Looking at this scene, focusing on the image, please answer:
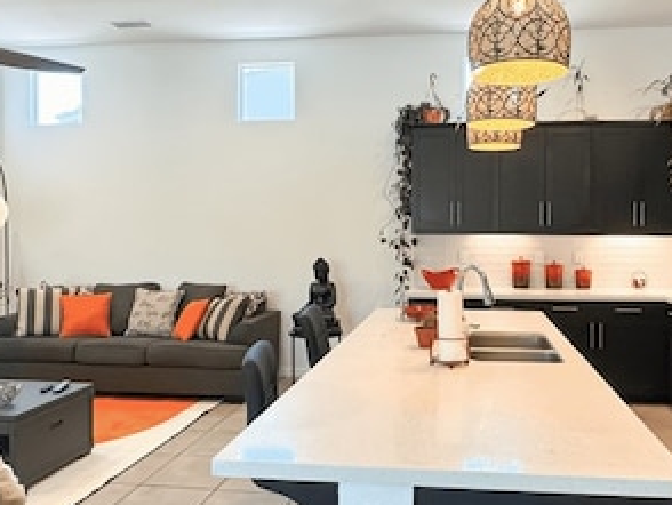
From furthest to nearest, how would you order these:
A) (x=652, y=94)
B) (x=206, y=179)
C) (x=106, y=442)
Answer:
(x=206, y=179) → (x=652, y=94) → (x=106, y=442)

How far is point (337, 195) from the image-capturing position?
19.8ft

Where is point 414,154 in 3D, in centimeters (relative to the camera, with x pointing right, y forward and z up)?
(74, 551, 89)

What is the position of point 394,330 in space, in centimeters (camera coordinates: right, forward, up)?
(33, 327, -41)

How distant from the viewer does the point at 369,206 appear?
5.96 m

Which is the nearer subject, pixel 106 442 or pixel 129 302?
pixel 106 442

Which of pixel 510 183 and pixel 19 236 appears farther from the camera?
pixel 19 236

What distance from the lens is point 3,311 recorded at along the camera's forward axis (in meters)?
6.88

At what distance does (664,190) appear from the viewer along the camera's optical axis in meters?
5.00

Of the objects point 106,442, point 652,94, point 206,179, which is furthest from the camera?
point 206,179

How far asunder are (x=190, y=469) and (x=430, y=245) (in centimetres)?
296

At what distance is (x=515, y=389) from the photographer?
2.08 meters

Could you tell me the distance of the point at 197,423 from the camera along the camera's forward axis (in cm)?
484

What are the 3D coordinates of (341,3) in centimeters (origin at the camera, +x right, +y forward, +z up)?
(7, 489, 198)

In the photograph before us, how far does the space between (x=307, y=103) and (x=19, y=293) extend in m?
3.16

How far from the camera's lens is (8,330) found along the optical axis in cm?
594

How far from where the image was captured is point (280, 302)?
245 inches

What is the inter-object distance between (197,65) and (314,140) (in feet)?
4.62

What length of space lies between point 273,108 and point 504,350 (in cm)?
406

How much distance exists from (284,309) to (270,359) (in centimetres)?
389

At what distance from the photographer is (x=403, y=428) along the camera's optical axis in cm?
169

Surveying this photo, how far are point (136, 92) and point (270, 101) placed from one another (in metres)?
1.38

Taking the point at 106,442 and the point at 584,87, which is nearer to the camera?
the point at 106,442
